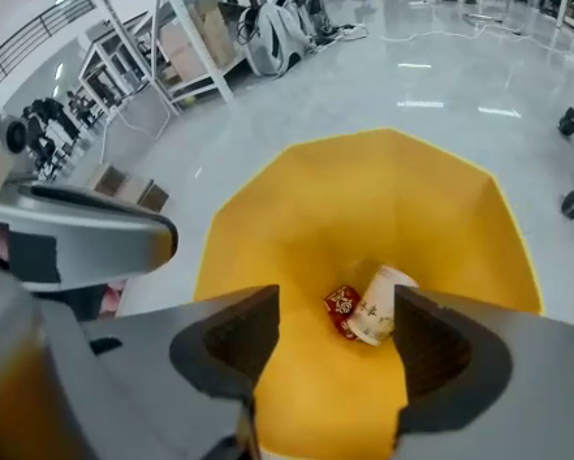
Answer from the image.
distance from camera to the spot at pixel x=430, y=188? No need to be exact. 14 centimeters.
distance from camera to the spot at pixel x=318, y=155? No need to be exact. 17 centimeters.
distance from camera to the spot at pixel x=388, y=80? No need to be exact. 59 centimeters.
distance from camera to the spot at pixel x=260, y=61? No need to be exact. 91 centimeters.
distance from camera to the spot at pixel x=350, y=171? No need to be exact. 18 centimeters.
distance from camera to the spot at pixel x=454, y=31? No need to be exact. 58 centimeters.
